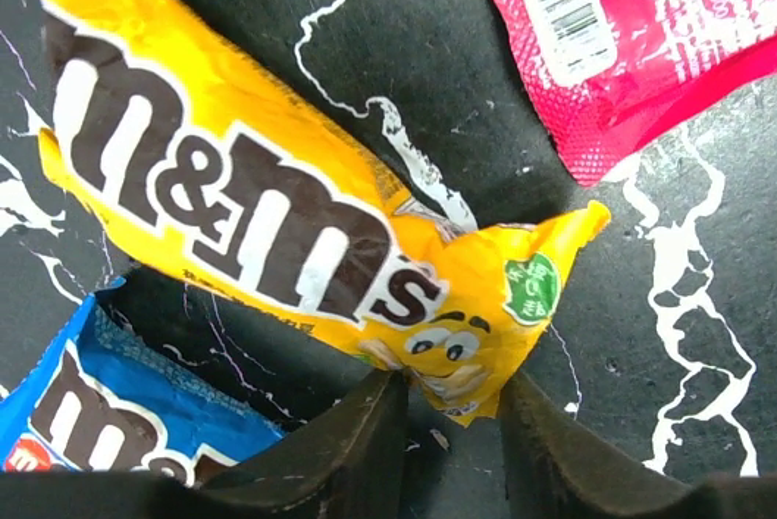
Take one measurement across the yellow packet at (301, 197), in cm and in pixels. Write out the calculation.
Real size ≈ 10.0 cm
Edge pixels: (54, 72), (546, 322)
Apparent size = √((546 - 54)² + (322 - 72)²) = 552 px
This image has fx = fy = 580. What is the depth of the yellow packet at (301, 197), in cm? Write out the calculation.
Depth = focal length × real size / apparent size = 580 × 10.0 / 552 = 10.5 cm
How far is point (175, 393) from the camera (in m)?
0.13
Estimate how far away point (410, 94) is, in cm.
12.1
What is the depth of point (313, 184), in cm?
10.4
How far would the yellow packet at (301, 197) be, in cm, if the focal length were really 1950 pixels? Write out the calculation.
Depth = focal length × real size / apparent size = 1950 × 10.0 / 552 = 35.3 cm
